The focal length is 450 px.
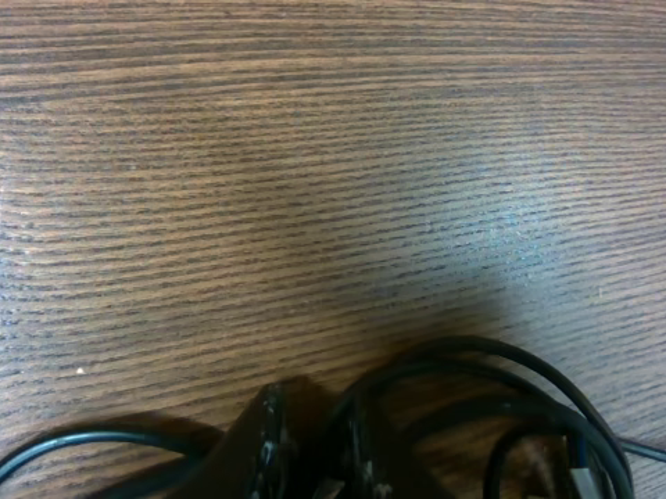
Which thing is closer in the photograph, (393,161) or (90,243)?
(90,243)

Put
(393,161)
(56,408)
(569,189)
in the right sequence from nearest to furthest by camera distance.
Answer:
(56,408) < (393,161) < (569,189)

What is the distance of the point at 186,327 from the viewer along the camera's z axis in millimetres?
94

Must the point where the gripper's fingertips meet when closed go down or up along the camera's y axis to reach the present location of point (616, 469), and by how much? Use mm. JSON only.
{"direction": "down", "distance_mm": 26}

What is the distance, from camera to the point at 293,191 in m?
0.102

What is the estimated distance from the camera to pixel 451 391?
11.6 cm

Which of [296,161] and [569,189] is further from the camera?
[569,189]

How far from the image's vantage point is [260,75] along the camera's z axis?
0.327ft

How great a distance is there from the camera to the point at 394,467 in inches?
2.44

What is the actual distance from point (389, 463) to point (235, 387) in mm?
45

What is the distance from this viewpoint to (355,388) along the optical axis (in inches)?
4.18

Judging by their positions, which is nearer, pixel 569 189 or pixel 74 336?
pixel 74 336

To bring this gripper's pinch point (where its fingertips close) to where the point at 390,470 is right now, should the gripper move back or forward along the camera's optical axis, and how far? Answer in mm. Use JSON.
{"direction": "back", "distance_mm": 34}

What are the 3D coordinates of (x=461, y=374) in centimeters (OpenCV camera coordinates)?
(3.3, 3.2, 11.7)

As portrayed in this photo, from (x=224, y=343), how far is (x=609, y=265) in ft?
0.383

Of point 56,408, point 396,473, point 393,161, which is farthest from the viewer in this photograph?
point 393,161

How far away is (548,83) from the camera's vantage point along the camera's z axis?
130 mm

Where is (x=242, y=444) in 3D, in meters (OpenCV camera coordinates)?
(-0.014, 0.029, 0.067)

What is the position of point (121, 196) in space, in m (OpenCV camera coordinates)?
(-0.043, -0.011, 0.089)

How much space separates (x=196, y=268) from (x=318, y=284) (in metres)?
0.028

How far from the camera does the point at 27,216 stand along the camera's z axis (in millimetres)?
84

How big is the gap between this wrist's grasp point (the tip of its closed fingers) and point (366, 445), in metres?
0.029

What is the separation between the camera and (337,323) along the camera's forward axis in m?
0.106

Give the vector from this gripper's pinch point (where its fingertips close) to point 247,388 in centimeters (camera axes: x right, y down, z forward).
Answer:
(-1.6, -0.3, 0.3)
